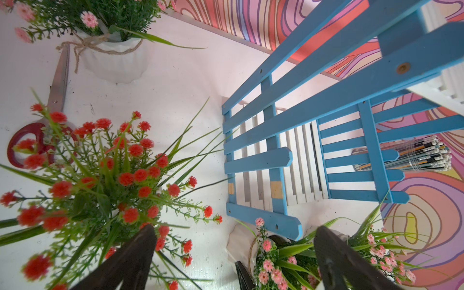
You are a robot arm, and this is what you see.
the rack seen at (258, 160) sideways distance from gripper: right 3.6 centimeters
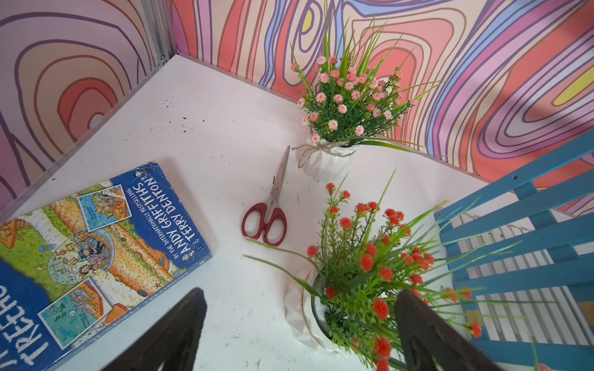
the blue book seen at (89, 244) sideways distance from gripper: left 21.1 centimeters
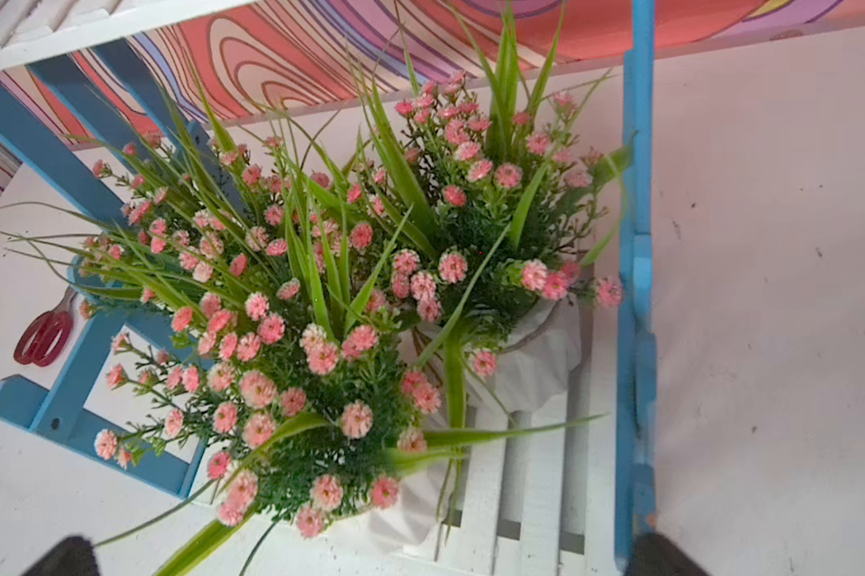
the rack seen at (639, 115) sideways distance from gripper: right 8.5 centimeters
